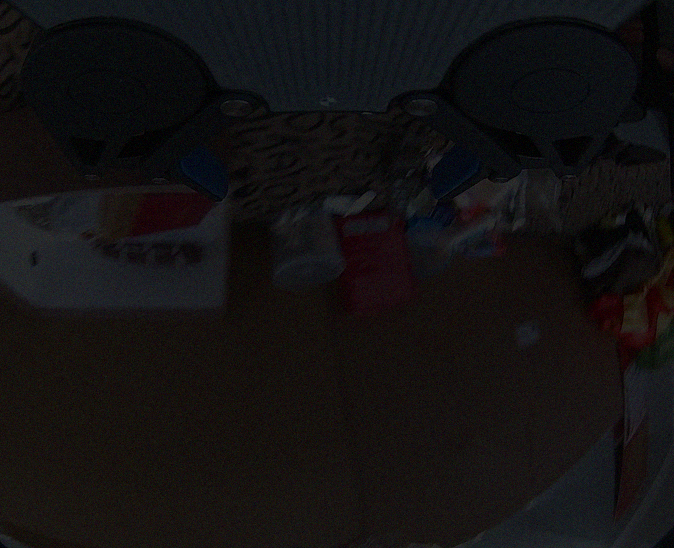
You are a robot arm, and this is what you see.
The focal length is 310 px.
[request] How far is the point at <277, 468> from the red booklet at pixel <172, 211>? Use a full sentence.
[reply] The direct distance between the point at <277, 468> and the red booklet at pixel <172, 211> works out to 0.320 m.
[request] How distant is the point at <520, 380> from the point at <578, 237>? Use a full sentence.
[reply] The distance separating the point at <578, 237> and the point at <520, 380> is roughly 0.474 m.
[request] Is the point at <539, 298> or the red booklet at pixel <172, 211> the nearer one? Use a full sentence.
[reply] Between the point at <539, 298> and the red booklet at pixel <172, 211>, the one closer to the camera is the red booklet at pixel <172, 211>.
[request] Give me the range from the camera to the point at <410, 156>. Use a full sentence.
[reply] In this image, the depth of the point at <410, 156> is roughly 0.293 m.
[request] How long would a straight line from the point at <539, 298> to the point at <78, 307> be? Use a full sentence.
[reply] From the point at <539, 298> to the point at <78, 307> it is 0.844 m.
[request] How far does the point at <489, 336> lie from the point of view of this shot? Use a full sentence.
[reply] Seen from the camera, the point at <489, 336> lies at a depth of 0.503 m.
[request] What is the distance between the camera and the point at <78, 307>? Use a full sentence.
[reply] The distance from the camera to the point at <78, 307> comes out to 0.330 m.
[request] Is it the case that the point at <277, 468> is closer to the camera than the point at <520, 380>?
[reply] Yes.
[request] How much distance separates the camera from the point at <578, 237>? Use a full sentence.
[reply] In camera coordinates, the point at <578, 237> has a depth of 0.656 m.
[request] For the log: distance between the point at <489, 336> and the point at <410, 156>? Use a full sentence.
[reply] Measured point to point, the point at <489, 336> and the point at <410, 156> are 0.371 m apart.
